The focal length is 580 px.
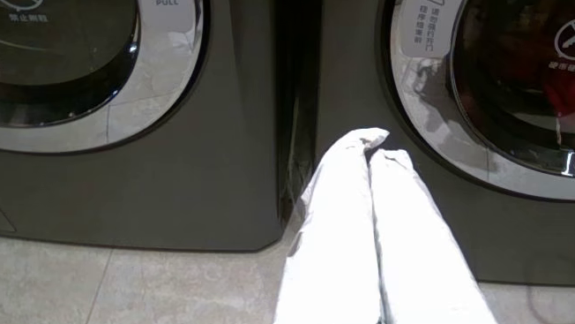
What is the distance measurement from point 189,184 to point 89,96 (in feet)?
0.710

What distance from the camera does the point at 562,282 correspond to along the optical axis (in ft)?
3.354

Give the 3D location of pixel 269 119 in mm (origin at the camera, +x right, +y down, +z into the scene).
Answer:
(-25, -57, 799)

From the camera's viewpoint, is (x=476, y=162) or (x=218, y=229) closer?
(x=476, y=162)

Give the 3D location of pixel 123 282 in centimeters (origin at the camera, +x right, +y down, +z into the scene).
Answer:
(-30.2, 22.0, 106.5)

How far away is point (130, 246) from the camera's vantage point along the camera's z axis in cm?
108.1

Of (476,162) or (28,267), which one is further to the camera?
(28,267)

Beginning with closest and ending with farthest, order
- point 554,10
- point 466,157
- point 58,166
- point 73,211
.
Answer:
point 554,10
point 466,157
point 58,166
point 73,211

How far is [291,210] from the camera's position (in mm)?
1048

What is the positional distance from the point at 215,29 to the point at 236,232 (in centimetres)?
45.6

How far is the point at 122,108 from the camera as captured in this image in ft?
2.467

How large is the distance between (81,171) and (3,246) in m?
0.347

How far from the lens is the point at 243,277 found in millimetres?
1066

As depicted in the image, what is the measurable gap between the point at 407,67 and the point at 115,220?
0.597 meters

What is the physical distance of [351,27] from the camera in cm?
62.5

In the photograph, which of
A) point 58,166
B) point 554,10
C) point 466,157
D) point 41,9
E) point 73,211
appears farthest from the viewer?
point 73,211

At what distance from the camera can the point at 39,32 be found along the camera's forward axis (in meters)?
0.680

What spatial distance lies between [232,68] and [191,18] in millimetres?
88

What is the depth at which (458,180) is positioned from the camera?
0.801m

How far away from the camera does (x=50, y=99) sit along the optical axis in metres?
0.779

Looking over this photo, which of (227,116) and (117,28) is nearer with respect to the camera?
(117,28)

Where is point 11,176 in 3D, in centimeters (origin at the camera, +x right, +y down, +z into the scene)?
(-42.8, 2.3, 91.9)
